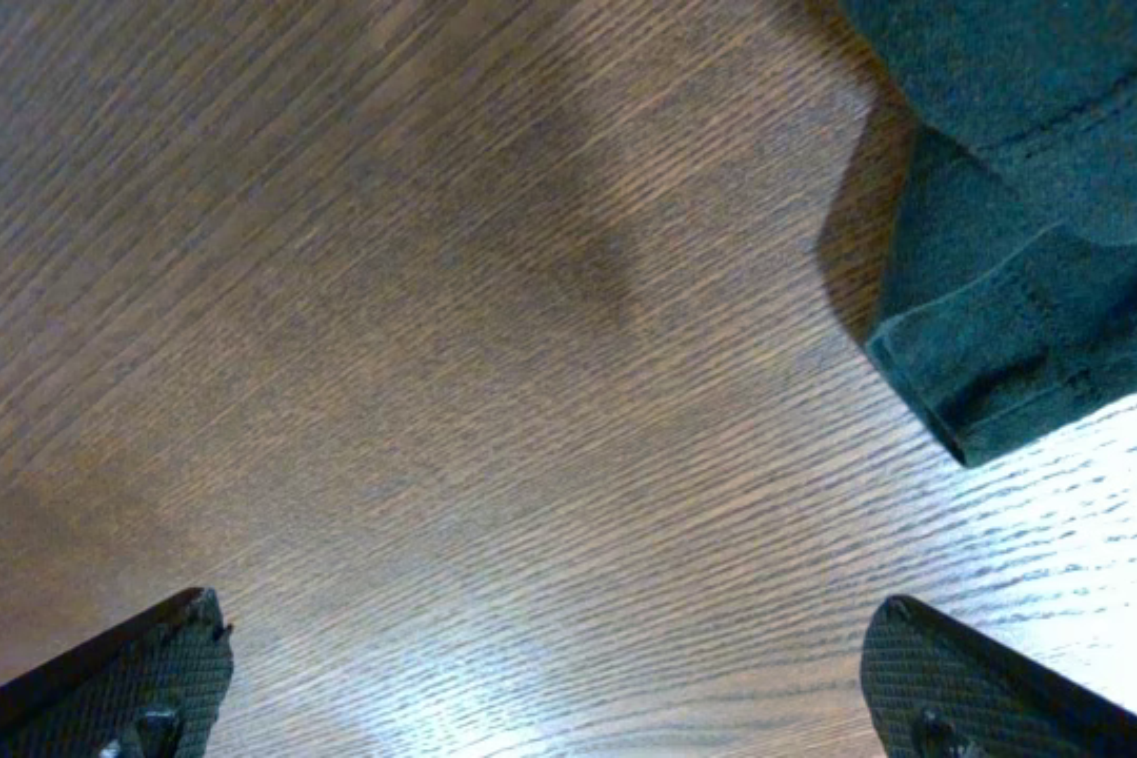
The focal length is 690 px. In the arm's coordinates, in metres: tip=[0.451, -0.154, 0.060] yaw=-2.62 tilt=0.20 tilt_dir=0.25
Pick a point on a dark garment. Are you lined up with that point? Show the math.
Dark garment: at (1053, 295)
Going straight down, the gripper lands at: (601, 426)
Offset right in the image: about 0.082 m
Offset up in the image: about 0.036 m
Image right, in the arm's axes = (cos(yaw), sin(yaw)) = (cos(-2.62), sin(-2.62)) = (-0.867, -0.498)
Image up, in the arm's axes = (-sin(yaw), cos(yaw)) = (0.498, -0.867)
Move = offset right * image right + offset up * image up = 0.082 * (-0.867, -0.498) + 0.036 * (0.498, -0.867) = (-0.053, -0.072) m
Goal = tip + move = (0.451, -0.154) + (-0.053, -0.072) = (0.398, -0.226) m
Distance to move = sqrt((-0.053)^2 + (-0.072)^2) = 0.089 m
Lined up (within 0.02 m)? 0.089 >= 0.02, so no
